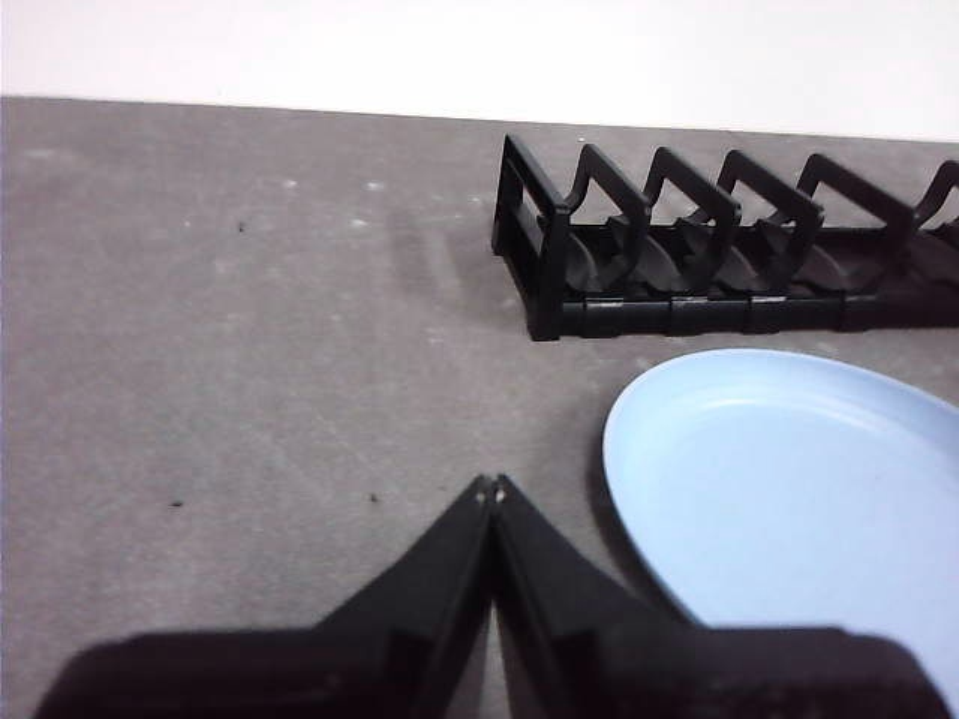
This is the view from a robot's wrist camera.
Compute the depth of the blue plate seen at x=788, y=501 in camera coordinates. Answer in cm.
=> Roughly 29.2 centimetres.
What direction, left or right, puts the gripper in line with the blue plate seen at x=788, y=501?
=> Right, no doubt.
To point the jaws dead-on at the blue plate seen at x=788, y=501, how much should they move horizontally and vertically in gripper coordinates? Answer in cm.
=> It's 12.7 centimetres to the right and 8.7 centimetres down.
